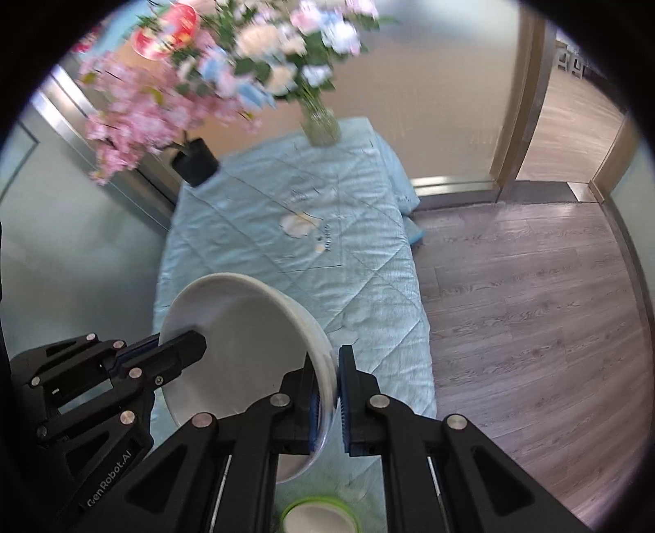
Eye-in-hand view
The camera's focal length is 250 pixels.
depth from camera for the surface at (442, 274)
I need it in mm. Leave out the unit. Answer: 850
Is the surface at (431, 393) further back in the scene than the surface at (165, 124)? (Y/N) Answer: N
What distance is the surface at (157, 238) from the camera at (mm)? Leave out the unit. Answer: 856
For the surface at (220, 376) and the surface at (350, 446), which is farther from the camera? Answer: surface at (220, 376)
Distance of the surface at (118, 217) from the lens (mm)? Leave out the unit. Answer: 652
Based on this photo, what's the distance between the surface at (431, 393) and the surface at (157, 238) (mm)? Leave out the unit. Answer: 1071
